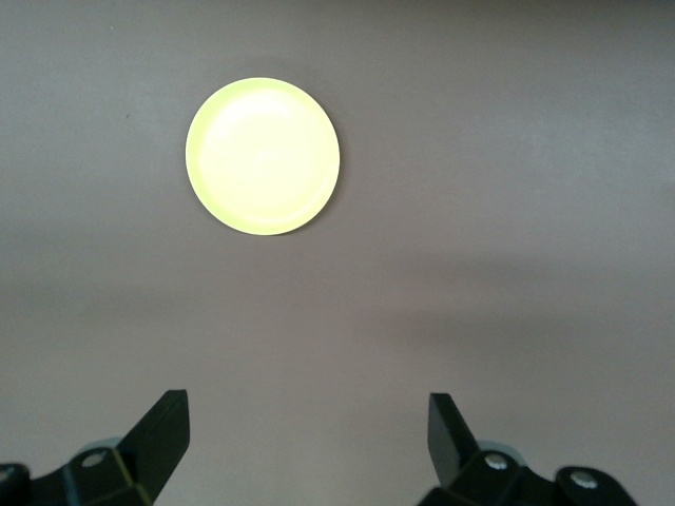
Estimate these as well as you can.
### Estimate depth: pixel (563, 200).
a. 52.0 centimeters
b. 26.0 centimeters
a

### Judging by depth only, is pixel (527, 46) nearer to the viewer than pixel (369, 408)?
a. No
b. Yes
b

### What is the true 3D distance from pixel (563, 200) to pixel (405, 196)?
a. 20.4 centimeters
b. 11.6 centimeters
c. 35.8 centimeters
a

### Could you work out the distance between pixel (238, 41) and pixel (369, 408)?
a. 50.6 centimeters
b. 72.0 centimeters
a

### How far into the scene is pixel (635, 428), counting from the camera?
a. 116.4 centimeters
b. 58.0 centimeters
b

